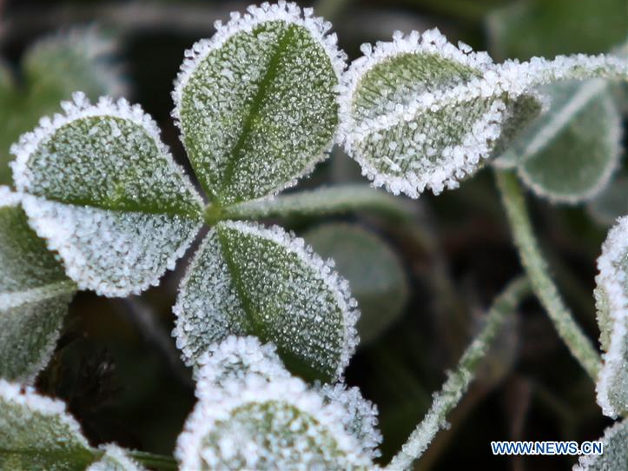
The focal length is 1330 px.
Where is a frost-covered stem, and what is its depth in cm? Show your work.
Position in the image: (542, 275)
Endpoints: (497, 170), (594, 379)
Span in pixels = √((594 - 497)² + (379 - 170)²) = 230 px
True span ≈ 1.6 cm
Distance = focal length · true span / span in pixels = 1330 · 1.6 / 230 = 9.3 cm
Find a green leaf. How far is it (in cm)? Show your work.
Position in the image: (443, 108)
Endpoints: (339, 134), (625, 61)
Span in pixels = √((625 - 339)² + (134 - 61)²) = 295 px
True span ≈ 1.8 cm
Distance = focal length · true span / span in pixels = 1330 · 1.8 / 295 = 8.1 cm
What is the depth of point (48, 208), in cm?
8.2
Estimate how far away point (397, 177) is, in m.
0.082
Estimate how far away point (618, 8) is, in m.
0.119
